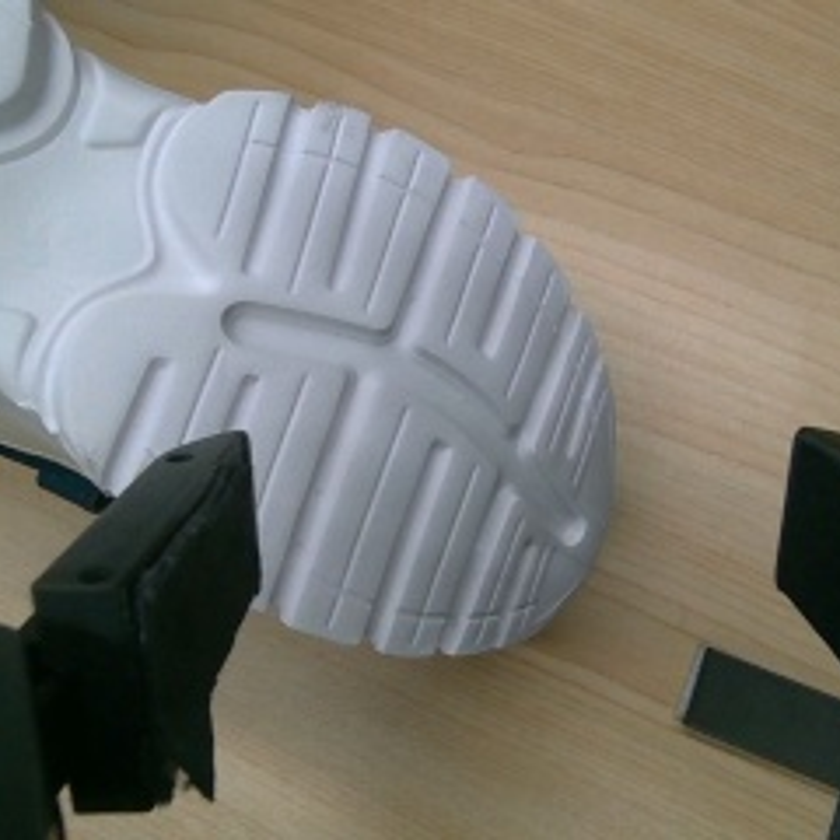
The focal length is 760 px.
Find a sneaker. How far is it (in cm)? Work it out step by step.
Position in the image: (117, 271)
Opposite edges: (66, 462), (249, 92)
Size in pixels = √((249 − 66)² + (462 − 92)²) = 413 px
True size ≈ 7.6 cm
Depth = focal length × true size / size in pixels = 760 × 7.6 / 413 = 14.0 cm
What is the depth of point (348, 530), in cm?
14.2
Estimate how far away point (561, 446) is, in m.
0.17
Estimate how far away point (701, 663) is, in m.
0.19
